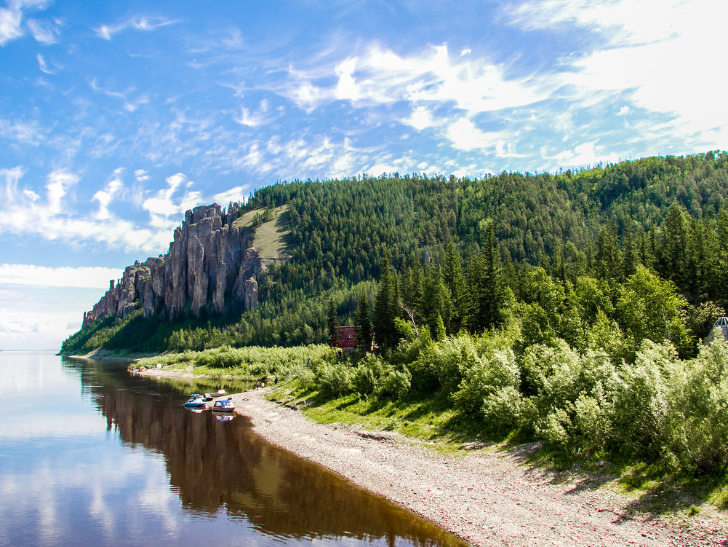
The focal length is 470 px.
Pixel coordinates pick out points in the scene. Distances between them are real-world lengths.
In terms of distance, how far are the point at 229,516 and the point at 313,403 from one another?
1279 inches

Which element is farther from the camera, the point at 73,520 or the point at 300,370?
the point at 300,370

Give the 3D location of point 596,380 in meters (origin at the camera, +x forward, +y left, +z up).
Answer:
(28.00, -14.33, -6.61)

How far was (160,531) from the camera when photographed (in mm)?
22570

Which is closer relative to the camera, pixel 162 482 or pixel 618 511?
pixel 618 511

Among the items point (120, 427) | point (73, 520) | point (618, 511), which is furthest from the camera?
point (120, 427)

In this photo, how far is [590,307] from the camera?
52.3 meters

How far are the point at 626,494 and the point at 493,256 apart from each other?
151ft

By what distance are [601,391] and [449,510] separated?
11.2m

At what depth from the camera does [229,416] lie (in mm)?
55969

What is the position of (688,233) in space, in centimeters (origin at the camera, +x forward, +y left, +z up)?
(7028, -5082, 621)

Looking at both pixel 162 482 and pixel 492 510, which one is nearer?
pixel 492 510

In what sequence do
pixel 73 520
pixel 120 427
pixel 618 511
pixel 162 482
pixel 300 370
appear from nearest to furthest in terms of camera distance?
pixel 618 511
pixel 73 520
pixel 162 482
pixel 120 427
pixel 300 370

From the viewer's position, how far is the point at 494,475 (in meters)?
26.5

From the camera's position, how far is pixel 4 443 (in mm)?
42830

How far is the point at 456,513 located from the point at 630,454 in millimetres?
9678

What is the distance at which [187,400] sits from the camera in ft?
232

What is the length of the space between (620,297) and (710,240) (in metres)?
31.8

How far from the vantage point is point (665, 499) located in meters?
19.5

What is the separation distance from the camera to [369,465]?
1247 inches

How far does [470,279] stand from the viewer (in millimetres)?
72265

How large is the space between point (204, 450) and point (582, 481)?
2948cm

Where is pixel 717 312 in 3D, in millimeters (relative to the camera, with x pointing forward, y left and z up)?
(47540, -37597, -4212)
